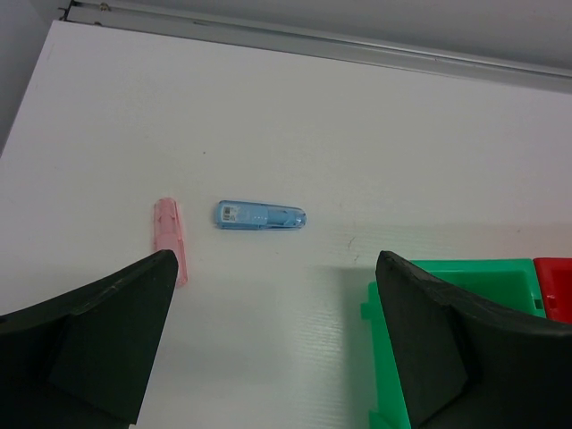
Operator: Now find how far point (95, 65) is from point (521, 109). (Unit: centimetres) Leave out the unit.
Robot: 48.6
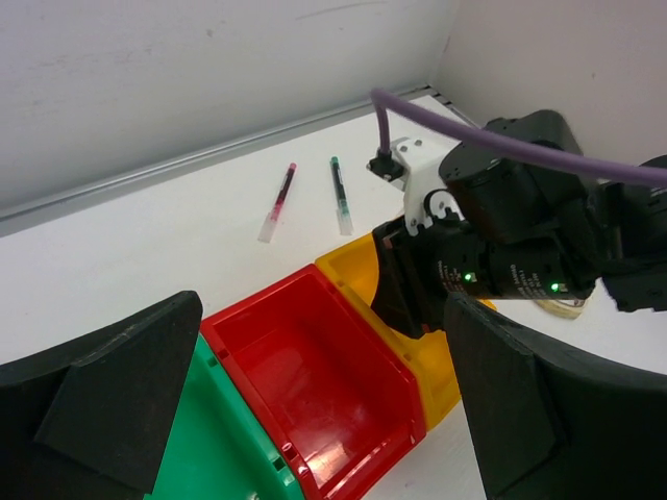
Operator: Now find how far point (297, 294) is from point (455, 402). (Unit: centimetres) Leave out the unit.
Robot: 17.8
